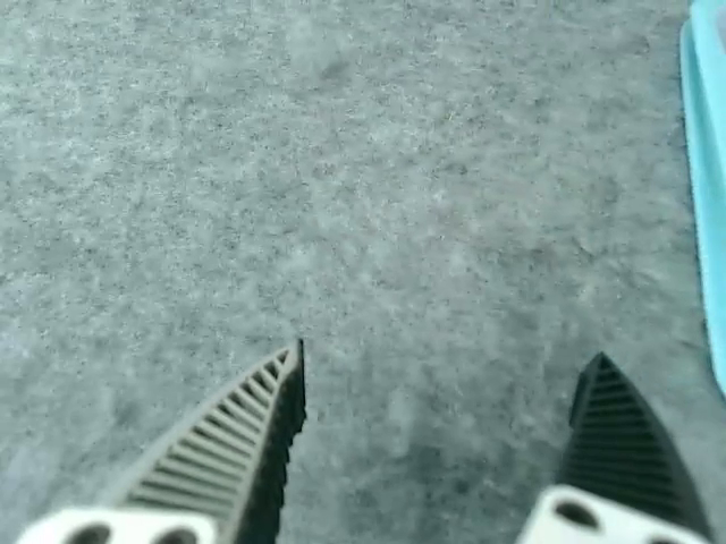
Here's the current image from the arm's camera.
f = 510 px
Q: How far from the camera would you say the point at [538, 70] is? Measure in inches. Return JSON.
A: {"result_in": 7.8}
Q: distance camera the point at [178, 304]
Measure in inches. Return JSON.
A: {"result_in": 6.3}
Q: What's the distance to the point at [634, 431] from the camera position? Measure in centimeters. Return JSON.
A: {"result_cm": 9.3}
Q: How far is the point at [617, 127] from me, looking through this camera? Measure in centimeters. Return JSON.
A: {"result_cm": 19.0}
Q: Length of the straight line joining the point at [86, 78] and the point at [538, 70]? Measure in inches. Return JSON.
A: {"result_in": 6.7}
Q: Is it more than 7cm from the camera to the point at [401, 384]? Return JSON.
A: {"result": true}
